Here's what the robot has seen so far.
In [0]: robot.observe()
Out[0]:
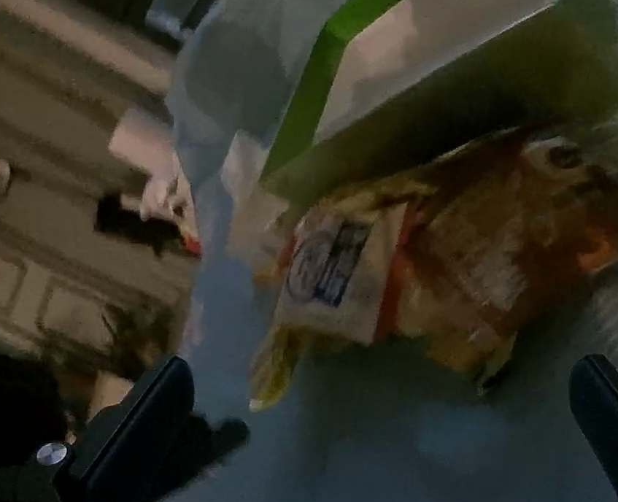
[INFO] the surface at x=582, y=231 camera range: 13 cm
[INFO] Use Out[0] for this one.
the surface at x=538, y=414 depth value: 14 cm
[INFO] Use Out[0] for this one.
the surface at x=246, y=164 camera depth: 41 cm
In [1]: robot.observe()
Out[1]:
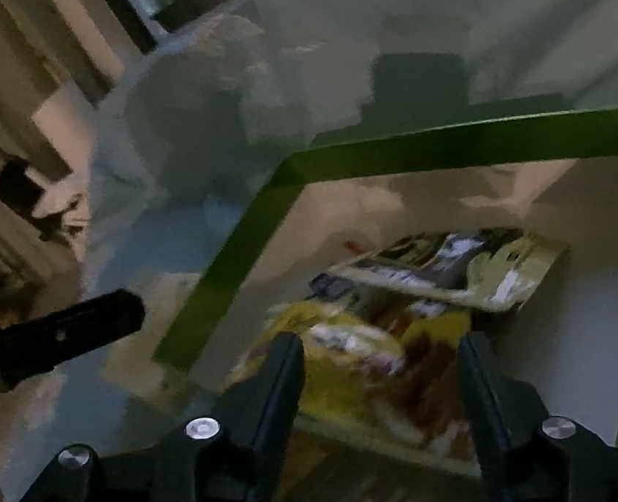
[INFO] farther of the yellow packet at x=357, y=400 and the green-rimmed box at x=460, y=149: The green-rimmed box
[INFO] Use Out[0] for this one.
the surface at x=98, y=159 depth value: 153 cm
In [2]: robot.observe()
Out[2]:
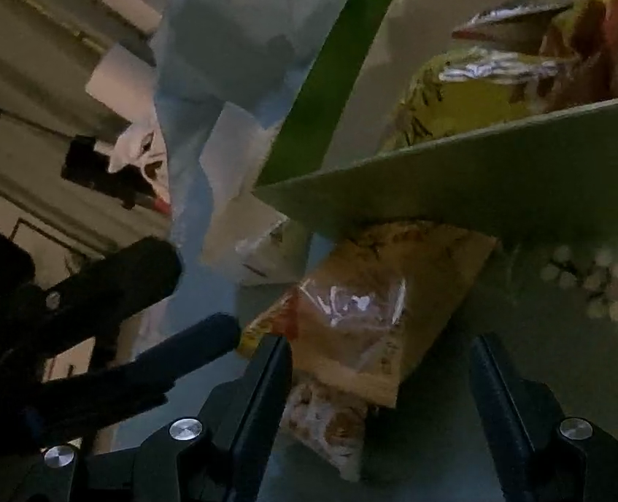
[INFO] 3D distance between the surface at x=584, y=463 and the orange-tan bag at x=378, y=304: 11 cm
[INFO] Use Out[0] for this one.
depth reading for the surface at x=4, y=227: 201 cm
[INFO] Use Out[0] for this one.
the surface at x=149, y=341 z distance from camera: 238 cm
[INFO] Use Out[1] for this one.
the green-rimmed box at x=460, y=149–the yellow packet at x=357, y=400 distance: 17 cm
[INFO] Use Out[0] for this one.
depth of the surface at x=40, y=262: 220 cm
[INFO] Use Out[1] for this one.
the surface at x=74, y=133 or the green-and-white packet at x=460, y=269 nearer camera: The green-and-white packet at x=460, y=269
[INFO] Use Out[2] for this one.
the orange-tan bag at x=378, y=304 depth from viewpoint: 16 cm
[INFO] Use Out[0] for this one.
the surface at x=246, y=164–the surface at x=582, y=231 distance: 32 cm
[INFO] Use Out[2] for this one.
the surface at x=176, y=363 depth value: 19 cm
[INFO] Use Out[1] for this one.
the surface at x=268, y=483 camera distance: 8 cm
